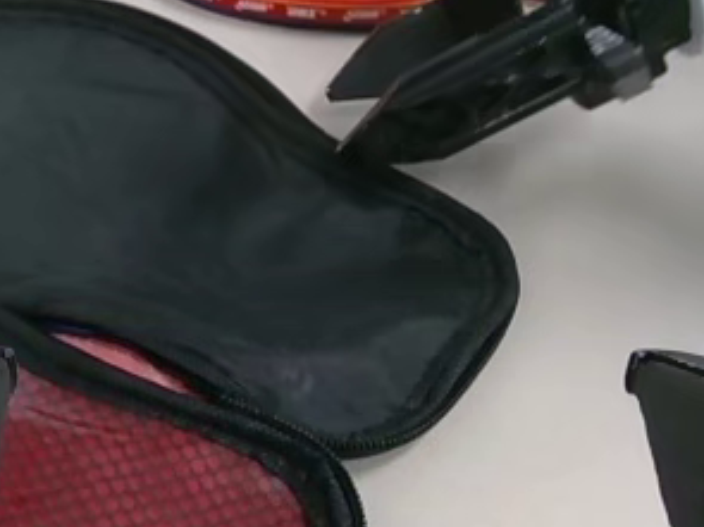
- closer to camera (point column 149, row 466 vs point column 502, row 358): point column 149, row 466
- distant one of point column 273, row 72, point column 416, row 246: point column 273, row 72
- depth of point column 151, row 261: 29 cm
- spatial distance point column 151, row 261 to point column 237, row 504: 10 cm
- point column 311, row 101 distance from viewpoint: 39 cm
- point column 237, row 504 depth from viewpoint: 22 cm
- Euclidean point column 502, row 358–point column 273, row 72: 18 cm
